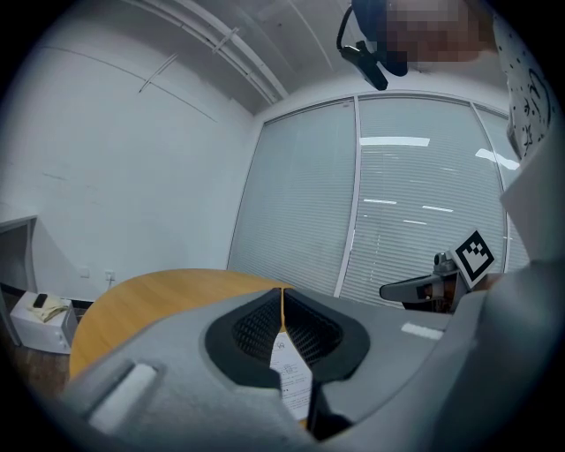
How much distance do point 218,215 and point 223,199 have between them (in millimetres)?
194

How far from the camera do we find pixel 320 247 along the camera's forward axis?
876mm

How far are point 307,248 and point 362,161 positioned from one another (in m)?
0.746

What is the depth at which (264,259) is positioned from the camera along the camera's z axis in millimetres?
1107

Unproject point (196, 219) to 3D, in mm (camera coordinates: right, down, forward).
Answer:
(-882, -62, 1232)

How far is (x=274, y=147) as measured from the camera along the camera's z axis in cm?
132.9

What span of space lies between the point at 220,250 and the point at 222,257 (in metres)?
0.085

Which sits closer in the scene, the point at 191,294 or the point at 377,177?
the point at 191,294

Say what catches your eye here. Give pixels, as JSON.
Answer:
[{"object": "book", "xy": [291, 375]}]

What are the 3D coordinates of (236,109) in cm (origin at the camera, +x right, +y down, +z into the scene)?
(-65.0, -164.8, 146.7)

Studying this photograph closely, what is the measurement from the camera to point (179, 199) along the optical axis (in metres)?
1.103

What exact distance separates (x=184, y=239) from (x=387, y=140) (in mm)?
1949

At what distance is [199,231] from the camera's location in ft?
4.113

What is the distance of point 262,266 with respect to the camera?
1.101 m

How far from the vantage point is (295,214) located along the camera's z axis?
103.4cm

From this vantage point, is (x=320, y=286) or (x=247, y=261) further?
(x=247, y=261)

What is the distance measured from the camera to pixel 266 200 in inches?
48.40

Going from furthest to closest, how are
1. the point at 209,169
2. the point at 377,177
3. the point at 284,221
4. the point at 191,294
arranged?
the point at 209,169
the point at 284,221
the point at 377,177
the point at 191,294
